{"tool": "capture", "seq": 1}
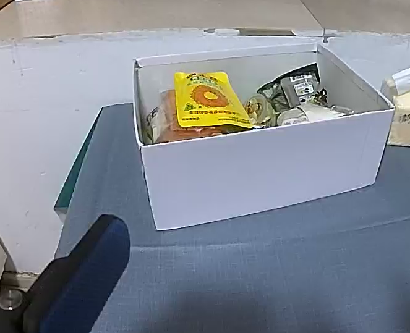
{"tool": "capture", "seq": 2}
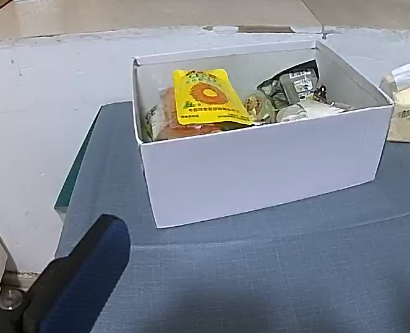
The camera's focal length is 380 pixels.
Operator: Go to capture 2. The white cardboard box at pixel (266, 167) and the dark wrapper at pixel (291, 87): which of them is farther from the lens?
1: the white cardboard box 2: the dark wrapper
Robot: 2
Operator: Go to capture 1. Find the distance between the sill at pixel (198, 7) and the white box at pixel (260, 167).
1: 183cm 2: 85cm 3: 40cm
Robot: 3
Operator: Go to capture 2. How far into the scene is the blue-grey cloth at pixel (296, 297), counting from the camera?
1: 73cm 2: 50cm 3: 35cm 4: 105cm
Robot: 3
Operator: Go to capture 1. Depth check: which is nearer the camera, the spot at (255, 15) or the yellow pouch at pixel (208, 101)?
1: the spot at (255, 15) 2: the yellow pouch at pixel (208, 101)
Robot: 2
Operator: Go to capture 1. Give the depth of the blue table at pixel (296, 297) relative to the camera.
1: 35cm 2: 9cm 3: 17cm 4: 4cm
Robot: 1
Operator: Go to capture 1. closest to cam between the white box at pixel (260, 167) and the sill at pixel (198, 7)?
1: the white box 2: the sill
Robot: 1
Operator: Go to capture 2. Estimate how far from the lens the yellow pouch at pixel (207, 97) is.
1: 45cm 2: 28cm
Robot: 1
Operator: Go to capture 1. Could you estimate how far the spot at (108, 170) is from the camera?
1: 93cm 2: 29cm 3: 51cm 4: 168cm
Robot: 3
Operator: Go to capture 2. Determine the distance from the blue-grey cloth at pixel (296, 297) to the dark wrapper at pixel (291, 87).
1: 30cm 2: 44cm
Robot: 1
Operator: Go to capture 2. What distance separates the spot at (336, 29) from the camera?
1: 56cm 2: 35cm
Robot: 1
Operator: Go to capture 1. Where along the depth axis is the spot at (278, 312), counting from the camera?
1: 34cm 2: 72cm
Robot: 1
